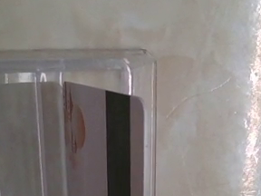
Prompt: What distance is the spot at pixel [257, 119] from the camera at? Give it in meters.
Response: Its depth is about 0.137 m.

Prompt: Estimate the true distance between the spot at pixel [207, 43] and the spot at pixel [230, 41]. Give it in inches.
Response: About 0.4 in, straight-line.

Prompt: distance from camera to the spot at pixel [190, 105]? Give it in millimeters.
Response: 131 mm from the camera.

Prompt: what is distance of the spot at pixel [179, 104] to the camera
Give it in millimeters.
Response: Roughly 130 mm from the viewpoint.

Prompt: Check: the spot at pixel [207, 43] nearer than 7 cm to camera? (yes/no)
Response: no

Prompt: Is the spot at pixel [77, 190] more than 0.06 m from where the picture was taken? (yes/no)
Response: yes

